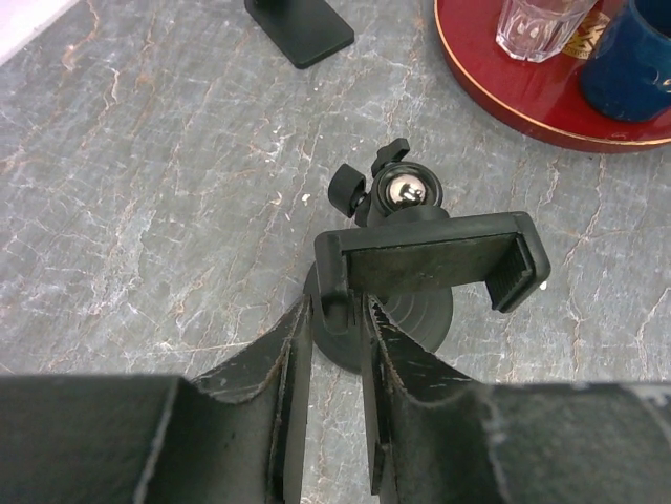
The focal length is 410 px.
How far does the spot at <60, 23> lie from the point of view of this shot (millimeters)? approx. 432 millimeters
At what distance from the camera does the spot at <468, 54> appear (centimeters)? approx. 40.0 centimeters
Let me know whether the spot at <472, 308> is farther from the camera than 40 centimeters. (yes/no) no
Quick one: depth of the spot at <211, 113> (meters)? approx. 0.385 meters
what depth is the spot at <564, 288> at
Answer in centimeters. approx. 31.7 centimeters
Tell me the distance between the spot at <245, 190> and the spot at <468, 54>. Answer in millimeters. approx. 254 millimeters
